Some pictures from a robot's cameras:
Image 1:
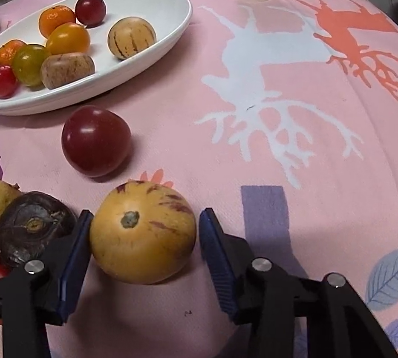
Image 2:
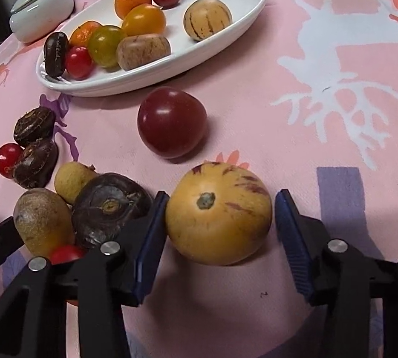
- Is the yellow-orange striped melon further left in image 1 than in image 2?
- Yes.
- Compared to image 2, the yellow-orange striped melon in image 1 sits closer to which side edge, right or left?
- Left.
